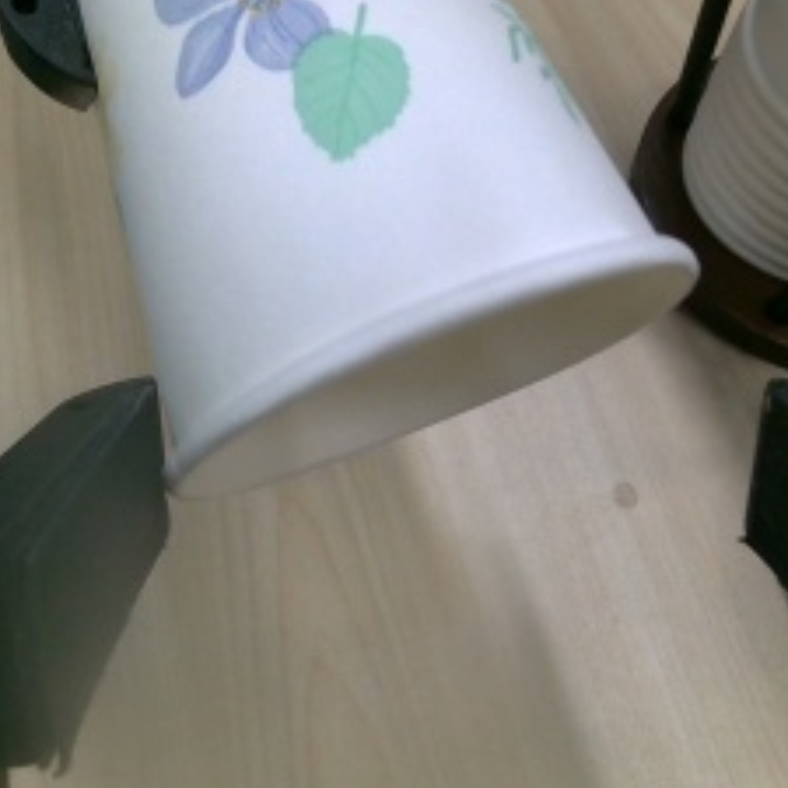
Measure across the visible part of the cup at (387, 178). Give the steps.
True span ≈ 5.2 cm
Endpoints: (128, 226), (596, 141)
Span in pixels = √((596 − 128)² + (226 − 141)²) = 476 px
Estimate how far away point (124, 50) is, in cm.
8.6
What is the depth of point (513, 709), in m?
0.16
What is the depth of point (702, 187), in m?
0.20
